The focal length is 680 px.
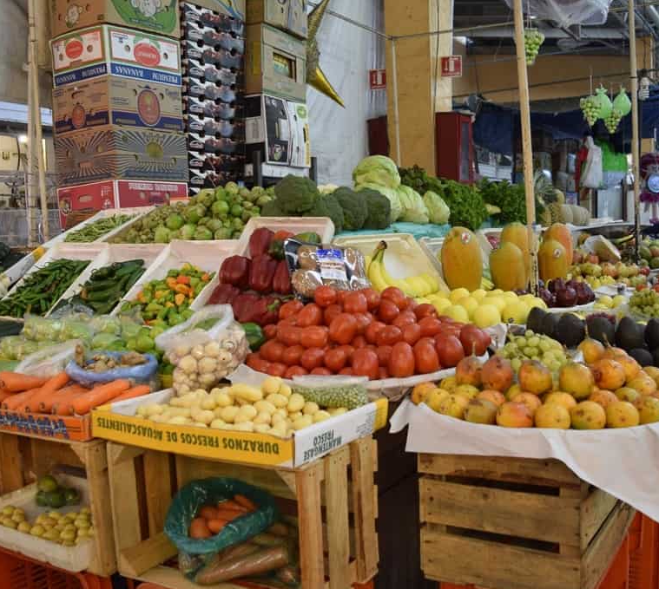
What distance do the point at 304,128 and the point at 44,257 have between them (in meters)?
3.25

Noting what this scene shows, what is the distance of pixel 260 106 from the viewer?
20.7 ft

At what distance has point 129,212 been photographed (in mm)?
4896

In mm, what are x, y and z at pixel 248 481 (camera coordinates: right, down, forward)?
(-314, 727, 2641)

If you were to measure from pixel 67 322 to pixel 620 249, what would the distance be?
587 centimetres

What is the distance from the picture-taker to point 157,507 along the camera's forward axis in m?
2.43

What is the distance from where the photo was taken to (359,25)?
7.07m

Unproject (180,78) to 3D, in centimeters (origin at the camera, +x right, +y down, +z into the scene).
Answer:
(-120, -174, 549)

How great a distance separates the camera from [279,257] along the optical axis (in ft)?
11.1

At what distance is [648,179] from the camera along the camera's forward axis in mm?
12822

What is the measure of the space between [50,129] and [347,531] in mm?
6278

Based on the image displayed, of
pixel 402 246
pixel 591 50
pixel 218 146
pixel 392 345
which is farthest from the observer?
pixel 591 50

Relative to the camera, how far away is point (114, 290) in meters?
3.73

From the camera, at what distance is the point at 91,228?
4.65 metres

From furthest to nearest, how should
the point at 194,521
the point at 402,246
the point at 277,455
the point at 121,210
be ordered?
the point at 121,210, the point at 402,246, the point at 194,521, the point at 277,455

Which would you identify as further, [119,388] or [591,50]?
[591,50]

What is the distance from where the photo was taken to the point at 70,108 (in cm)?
519

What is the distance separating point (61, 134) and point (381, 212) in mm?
2652

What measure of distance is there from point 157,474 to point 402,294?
1291mm

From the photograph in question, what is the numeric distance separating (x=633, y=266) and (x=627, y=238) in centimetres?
214

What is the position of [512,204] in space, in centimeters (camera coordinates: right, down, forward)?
(168, -83, 626)

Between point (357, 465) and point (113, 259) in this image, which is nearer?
point (357, 465)

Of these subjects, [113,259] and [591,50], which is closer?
[113,259]
